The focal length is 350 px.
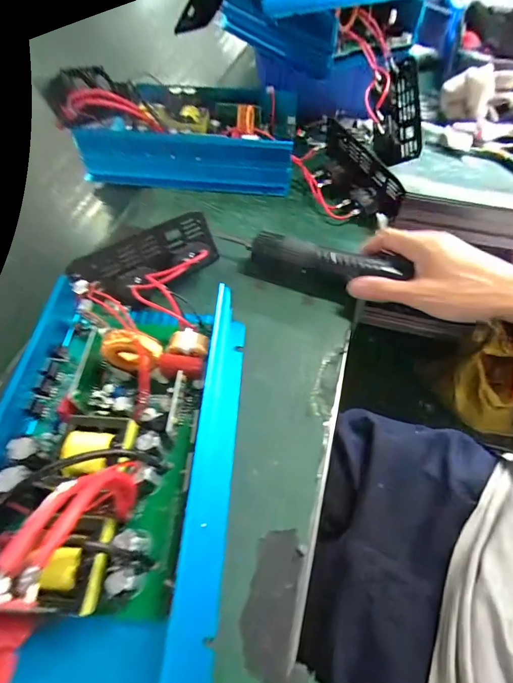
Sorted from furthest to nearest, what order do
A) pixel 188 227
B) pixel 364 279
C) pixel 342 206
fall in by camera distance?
pixel 342 206, pixel 188 227, pixel 364 279

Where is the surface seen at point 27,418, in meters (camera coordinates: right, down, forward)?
(-0.165, 0.056, 0.256)

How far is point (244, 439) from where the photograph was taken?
27.8 centimetres

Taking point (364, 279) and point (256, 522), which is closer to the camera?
point (256, 522)

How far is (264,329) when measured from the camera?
33.7 cm

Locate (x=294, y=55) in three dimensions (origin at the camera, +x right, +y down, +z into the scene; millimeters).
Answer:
(46, -344, 427)

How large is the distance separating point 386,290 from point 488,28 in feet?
1.96

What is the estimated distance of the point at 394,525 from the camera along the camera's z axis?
341mm

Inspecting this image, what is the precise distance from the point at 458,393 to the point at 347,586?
78.2 centimetres

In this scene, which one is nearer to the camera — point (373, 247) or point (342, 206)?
point (373, 247)

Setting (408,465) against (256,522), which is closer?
(256,522)

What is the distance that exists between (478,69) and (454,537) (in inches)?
21.93

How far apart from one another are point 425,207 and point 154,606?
478 mm

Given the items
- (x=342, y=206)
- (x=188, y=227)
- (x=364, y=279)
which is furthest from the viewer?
(x=342, y=206)

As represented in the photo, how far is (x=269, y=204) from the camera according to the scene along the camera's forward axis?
1.401ft

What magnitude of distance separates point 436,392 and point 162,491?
981 millimetres

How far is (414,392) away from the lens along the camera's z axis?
105.0 cm

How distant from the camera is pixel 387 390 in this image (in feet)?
3.51

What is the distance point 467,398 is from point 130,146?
3.205 feet

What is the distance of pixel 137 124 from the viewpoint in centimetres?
42.4

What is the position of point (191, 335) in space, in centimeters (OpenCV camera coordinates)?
(-5.0, -0.4, 27.3)

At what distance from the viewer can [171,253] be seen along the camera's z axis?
1.135 ft

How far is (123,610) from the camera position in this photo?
204mm
